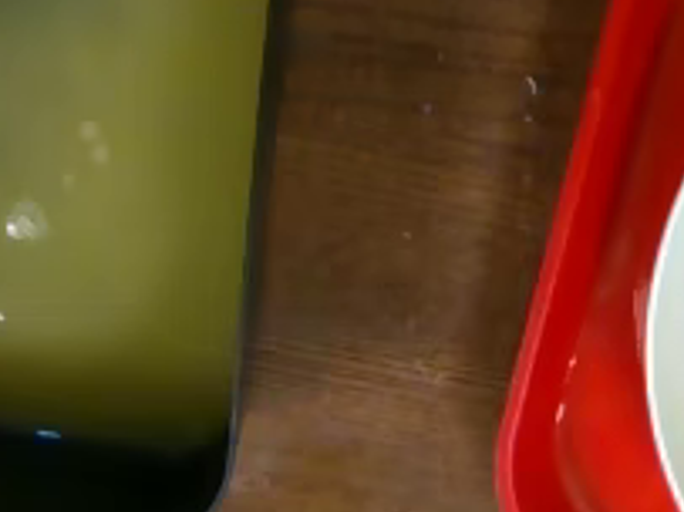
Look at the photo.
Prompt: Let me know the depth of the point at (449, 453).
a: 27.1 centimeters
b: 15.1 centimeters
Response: a

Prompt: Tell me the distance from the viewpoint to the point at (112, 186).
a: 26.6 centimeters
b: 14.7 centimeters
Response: a

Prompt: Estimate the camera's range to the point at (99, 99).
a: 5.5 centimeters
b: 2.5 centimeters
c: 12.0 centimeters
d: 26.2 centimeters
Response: d

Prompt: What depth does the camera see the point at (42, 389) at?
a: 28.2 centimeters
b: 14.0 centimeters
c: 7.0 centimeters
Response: a

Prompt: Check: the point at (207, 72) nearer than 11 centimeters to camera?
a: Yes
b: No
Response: b

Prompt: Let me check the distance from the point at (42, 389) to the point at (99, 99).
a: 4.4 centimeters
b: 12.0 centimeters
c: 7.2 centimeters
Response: c

